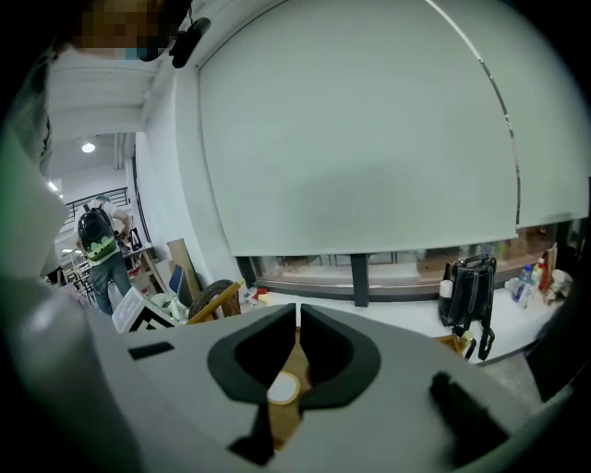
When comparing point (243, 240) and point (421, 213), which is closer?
point (421, 213)

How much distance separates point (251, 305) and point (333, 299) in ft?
1.968

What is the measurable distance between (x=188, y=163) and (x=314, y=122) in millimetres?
895

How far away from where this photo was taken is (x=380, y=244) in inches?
21.64

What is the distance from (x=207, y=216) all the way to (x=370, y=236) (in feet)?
3.426

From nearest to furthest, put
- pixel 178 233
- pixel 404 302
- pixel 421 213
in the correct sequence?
pixel 421 213 < pixel 404 302 < pixel 178 233

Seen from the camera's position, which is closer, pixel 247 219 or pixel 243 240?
pixel 247 219

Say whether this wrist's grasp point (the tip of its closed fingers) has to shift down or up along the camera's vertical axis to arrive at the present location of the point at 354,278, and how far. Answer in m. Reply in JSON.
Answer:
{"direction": "down", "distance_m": 0.166}

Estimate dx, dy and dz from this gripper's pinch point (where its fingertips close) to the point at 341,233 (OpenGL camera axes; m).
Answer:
(0.201, 0.072, -0.506)

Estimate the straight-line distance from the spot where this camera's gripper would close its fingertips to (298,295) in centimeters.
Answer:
94.6

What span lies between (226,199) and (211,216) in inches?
7.83

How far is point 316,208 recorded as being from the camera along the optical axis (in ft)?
2.060

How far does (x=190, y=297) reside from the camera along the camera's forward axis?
847mm

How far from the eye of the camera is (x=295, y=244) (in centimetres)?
74.0

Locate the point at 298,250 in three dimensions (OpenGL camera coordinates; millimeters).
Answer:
(3, -71, -741)

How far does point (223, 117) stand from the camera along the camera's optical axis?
68.7 centimetres

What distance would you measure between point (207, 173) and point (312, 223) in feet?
2.952

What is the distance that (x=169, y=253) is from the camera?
4.723 ft

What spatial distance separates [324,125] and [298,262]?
1.150 m

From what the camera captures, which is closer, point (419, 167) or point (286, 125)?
point (419, 167)

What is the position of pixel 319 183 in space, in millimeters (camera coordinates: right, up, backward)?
(96, 237, -585)

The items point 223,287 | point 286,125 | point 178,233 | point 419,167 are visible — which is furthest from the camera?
point 178,233

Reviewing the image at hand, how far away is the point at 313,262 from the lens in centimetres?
121.3

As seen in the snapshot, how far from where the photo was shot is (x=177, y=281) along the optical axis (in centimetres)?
84.3

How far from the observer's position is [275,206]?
72.0 cm

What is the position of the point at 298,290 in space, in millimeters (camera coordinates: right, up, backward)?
(4, -384, -974)

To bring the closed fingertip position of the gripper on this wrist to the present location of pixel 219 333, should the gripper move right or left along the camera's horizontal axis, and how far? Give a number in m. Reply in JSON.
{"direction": "left", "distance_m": 0.033}
